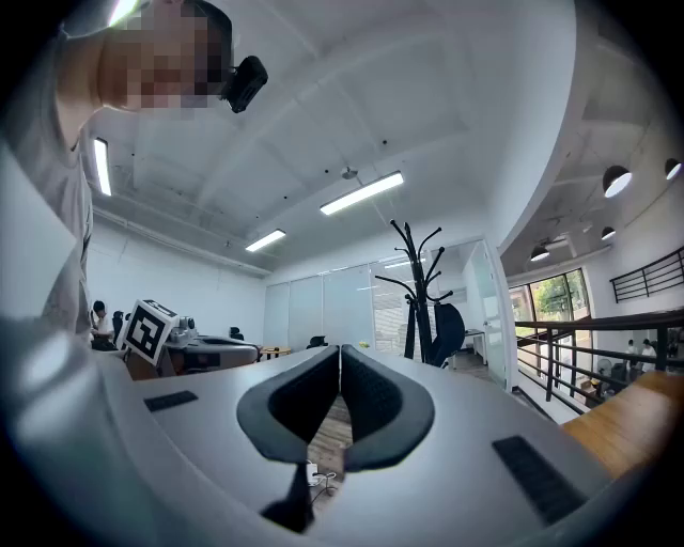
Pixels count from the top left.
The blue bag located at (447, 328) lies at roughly 0.54 meters from the camera.
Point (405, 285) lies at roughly 0.72 meters from the camera.
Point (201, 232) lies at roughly 3.34 meters from the camera.
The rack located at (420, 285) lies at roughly 0.66 meters from the camera.
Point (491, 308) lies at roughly 2.07 meters from the camera.
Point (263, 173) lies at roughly 2.50 meters from the camera.
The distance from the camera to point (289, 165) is 2.42 meters.
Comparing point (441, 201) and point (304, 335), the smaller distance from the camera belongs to point (441, 201).
